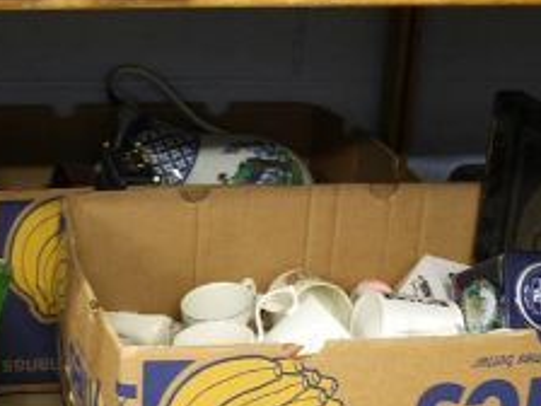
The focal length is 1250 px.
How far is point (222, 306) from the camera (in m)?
1.34
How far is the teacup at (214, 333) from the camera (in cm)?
127.8
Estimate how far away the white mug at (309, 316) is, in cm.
127.6
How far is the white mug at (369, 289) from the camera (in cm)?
135.4
